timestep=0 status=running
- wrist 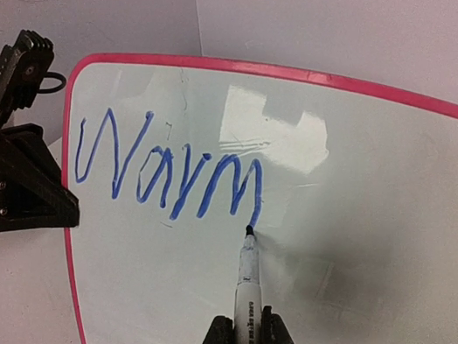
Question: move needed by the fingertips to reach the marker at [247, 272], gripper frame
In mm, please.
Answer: 1 mm left, 2 mm up and 25 mm forward

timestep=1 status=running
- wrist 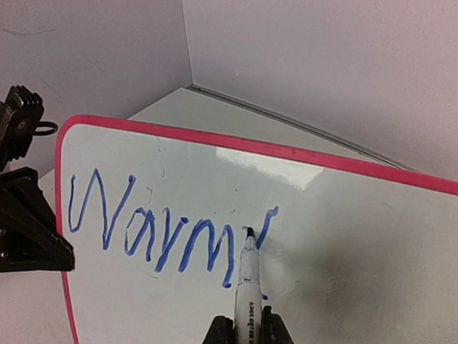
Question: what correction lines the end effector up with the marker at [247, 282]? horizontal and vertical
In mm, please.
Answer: 1 mm left and 4 mm up

